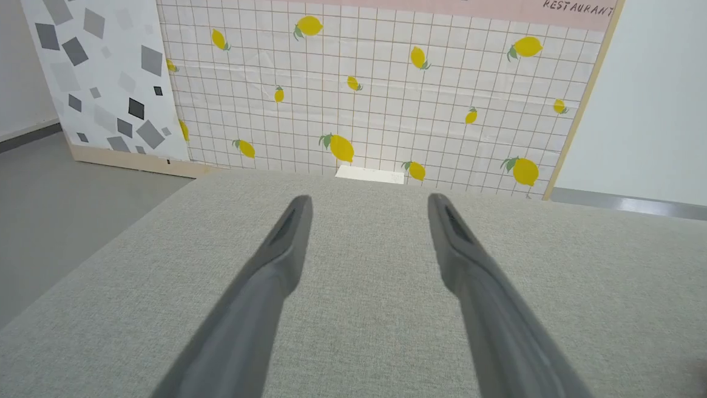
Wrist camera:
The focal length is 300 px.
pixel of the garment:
no garment in view
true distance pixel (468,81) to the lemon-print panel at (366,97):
11 in
